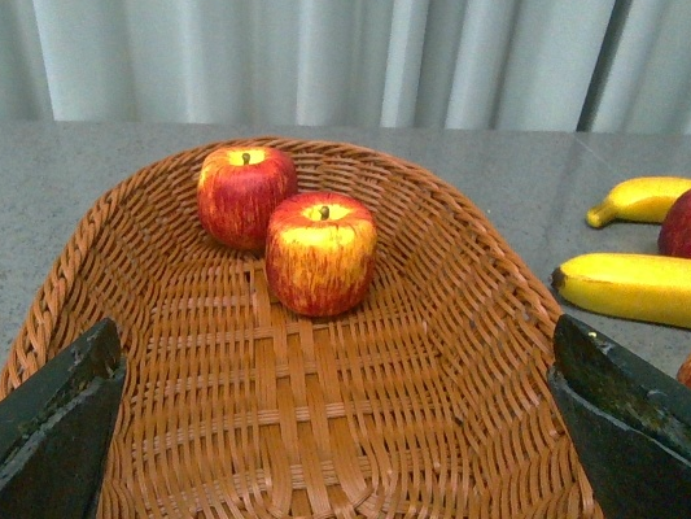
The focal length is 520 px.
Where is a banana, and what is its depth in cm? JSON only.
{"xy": [642, 200], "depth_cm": 42.9}
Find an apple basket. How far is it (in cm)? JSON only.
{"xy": [406, 405], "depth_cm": 25.6}
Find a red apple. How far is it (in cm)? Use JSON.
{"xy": [677, 236], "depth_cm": 35.7}
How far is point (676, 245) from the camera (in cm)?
35.8
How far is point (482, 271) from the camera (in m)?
0.280
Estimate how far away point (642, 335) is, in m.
0.324
